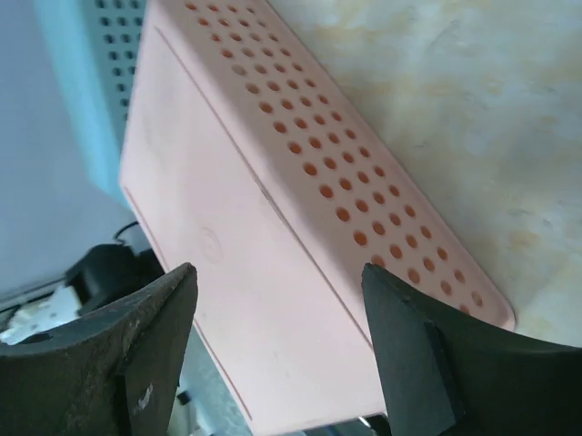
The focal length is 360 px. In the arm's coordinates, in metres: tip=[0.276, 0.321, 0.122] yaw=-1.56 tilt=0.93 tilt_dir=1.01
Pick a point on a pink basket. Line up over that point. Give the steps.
Pink basket: pixel (257, 179)
Spot straight below the gripper: (321, 250)
Offset right in the picture ~ -0.042 m
Offset up in the picture ~ 0.024 m
Picture right, in the arm's axes = (cos(yaw), sin(yaw)) = (cos(-1.56), sin(-1.56)) = (0.011, -1.000)
Picture up, in the arm's axes = (-sin(yaw), cos(yaw)) = (1.000, 0.011)
Move = offset right * picture right + offset up * picture up = -0.042 * (0.011, -1.000) + 0.024 * (1.000, 0.011) = (0.024, 0.042) m
Target = tip + move = (0.276, 0.321) + (0.024, 0.042) = (0.300, 0.363) m
Length of the move = sqrt(0.024**2 + 0.042**2) = 0.048 m
Lined up before the move (within 0.02 m)? 0.048 >= 0.02, so no
